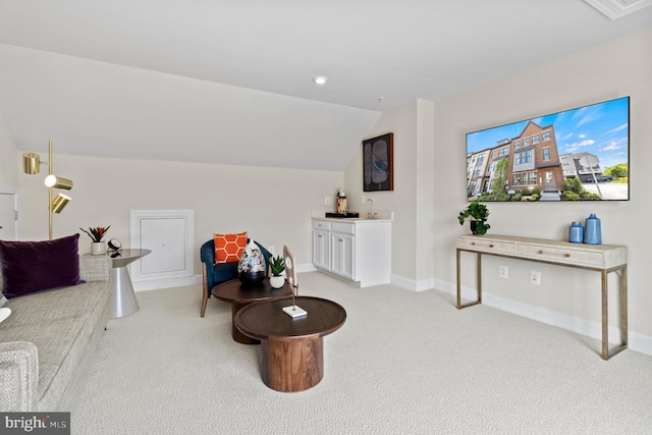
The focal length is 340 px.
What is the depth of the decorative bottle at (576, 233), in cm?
273.4
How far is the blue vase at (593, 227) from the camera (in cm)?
263.7
